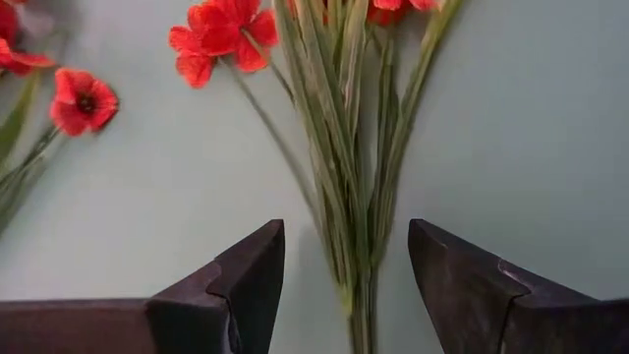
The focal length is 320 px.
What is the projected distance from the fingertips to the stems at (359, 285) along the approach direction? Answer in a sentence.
The gripper's remaining advance to be level with the stems at (359, 285) is 0.006 m.

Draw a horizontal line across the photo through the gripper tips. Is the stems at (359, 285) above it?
No.

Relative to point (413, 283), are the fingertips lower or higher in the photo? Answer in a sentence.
The fingertips are higher in the photo.

